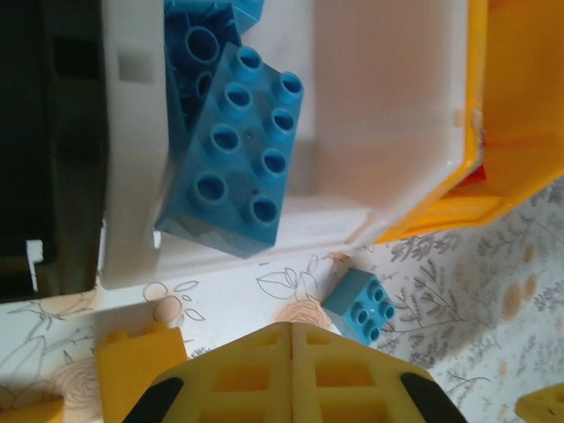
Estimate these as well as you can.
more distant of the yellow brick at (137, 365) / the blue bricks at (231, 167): yellow brick
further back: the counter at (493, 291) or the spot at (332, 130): counter at (493, 291)
